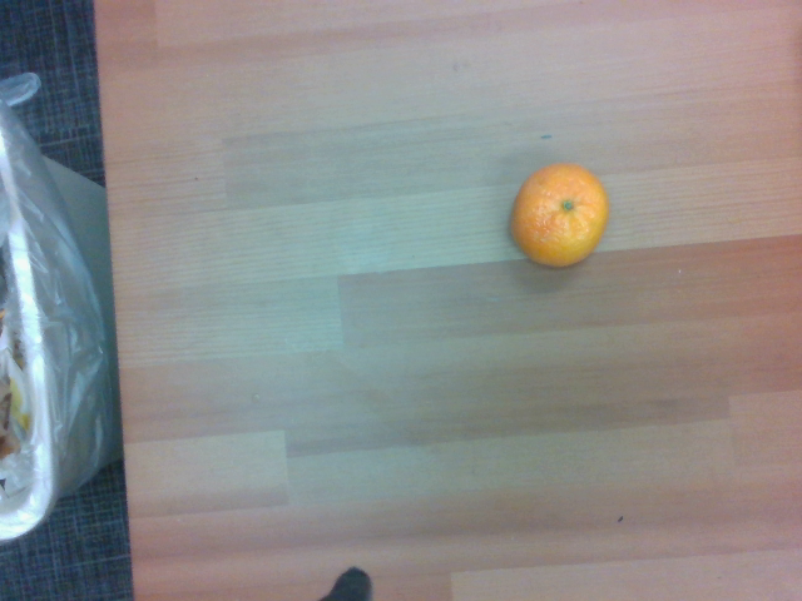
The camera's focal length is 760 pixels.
Query: What's the minimum gripper opening that fits around the tangerine (centimeters)? Roughly is fine. Use a full sentence.
Result: The tangerine has a width of 5 centimetres.
